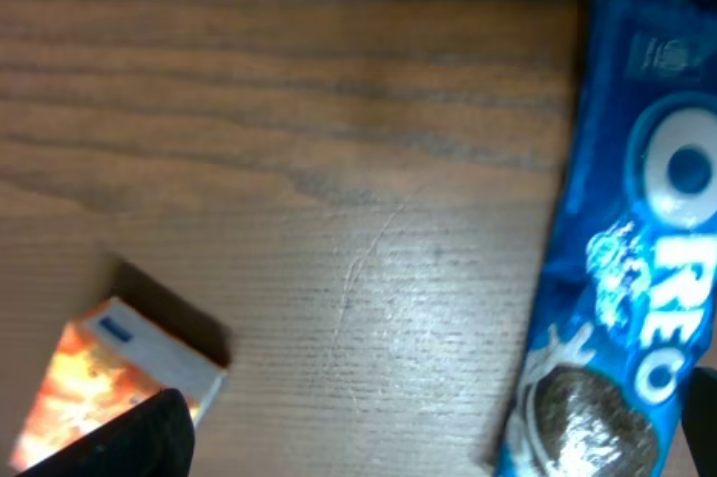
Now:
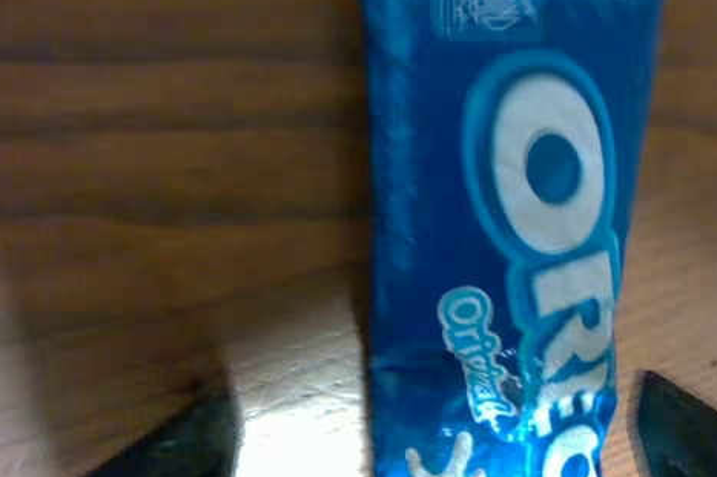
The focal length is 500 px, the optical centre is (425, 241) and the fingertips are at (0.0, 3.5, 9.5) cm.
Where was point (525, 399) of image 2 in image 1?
[635, 316]
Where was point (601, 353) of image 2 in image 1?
[699, 303]
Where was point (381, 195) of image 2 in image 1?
[571, 164]
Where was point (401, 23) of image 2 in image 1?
[606, 64]
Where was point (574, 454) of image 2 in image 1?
[662, 364]
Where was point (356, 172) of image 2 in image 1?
[565, 146]
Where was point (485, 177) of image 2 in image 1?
[638, 168]
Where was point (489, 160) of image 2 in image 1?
[643, 157]
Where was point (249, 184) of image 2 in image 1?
[494, 142]
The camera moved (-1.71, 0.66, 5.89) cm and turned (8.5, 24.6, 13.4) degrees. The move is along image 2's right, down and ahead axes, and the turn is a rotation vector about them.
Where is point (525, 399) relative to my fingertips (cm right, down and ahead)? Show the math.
Same point in image 1: (635, 316)
Lens distortion: small
Corrected for the turn = (635, 316) rotated by (-8.5, -24.6, -13.4) degrees = (432, 361)
Shift in x = 432 - 525 = -93 px
Pixels from centre = 432 - 425 = 7 px
Depth = (focal length · move right - pixels from centre · move ahead) / shift = (500 · (-1.71) - 7 · 5.89) / (-93) = (-855 - 41.23) / (-93) = -896.23 / (-93) = 9.6 cm
Right of the camera = (x - centre x) · depth / focal length = (525 - 425) · 9.6 / 500 = 1.9 cm
Down from the camera = (y - centre y) · depth / focal length = (399 - 241) · 9.6 / 500 = 3.0 cm
From the fingertips = (right, down, depth) - fingertips = (1.9, 3.0, 9.6) - (0.0, 3.5, 9.5) = (1.9, -0.5, 0.1) cm
Between the fingers? yes
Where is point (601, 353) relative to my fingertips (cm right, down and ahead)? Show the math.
Same point in image 1: (699, 303)
Lens distortion: small
Corrected for the turn = (699, 303) rotated by (-8.5, -24.6, -13.4) degrees = (479, 332)
Shift in x = 479 - 601 = -122 px
Pixels from centre = 479 - 425 = 54 px
Depth = (focal length · move right - pixels from centre · move ahead) / shift = (500 · (-1.71) - 54 · 5.89) / (-122) = (-855 - 318.06) / (-122) = -1173.06 / (-122) = 9.6 cm
Right of the camera = (x - centre x) · depth / focal length = (601 - 425) · 9.6 / 500 = 3.4 cm
Down from the camera = (y - centre y) · depth / focal length = (353 - 241) · 9.6 / 500 = 2.2 cm
From the fingertips = (right, down, depth) - fingertips = (3.4, 2.2, 9.6) - (0.0, 3.5, 9.5) = (3.4, -1.3, 0.1) cm
Between the fingers? maybe
